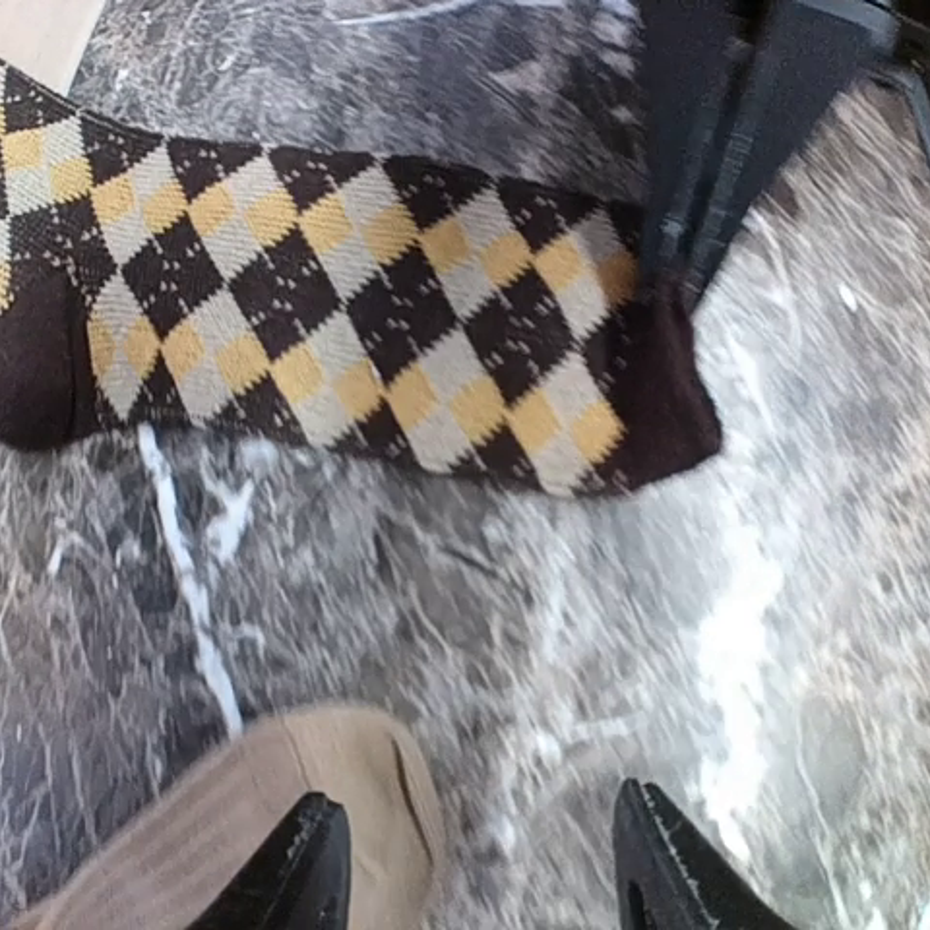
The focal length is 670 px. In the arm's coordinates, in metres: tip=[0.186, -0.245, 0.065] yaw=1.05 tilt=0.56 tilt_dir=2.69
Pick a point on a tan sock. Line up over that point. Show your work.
Tan sock: at (163, 870)
Spot straight below the gripper: (492, 732)
Offset right in the picture: about -0.074 m
Offset up in the picture: about -0.032 m
Picture right, in the arm's axes = (cos(yaw), sin(yaw)) = (cos(1.05), sin(1.05)) = (0.498, 0.867)
Picture up, in the arm's axes = (-sin(yaw), cos(yaw)) = (-0.867, 0.498)
Move = offset right * picture right + offset up * picture up = -0.074 * (0.498, 0.867) + (-0.032) * (-0.867, 0.498) = (-0.009, -0.080) m
Target = tip + move = (0.186, -0.245) + (-0.009, -0.080) = (0.177, -0.325) m
Distance to move = sqrt((-0.009)^2 + (-0.080)^2) = 0.081 m
Lined up before the move (within 0.02 m)? 0.081 >= 0.02, so no
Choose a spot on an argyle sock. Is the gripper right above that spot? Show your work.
Argyle sock: at (93, 272)
Spot straight below the gripper: (492, 732)
Offset right in the picture: about -0.099 m
Offset up in the picture: about 0.112 m
Picture right, in the arm's axes = (cos(yaw), sin(yaw)) = (cos(1.05), sin(1.05)) = (0.498, 0.867)
Picture up, in the arm's axes = (-sin(yaw), cos(yaw)) = (-0.867, 0.498)
Move = offset right * picture right + offset up * picture up = -0.099 * (0.498, 0.867) + 0.112 * (-0.867, 0.498) = (-0.146, -0.030) m
Target = tip + move = (0.186, -0.245) + (-0.146, -0.030) = (0.040, -0.275) m
Distance to move = sqrt((-0.146)^2 + (-0.030)^2) = 0.149 m
Lined up (within 0.02 m)? 0.149 >= 0.02, so no
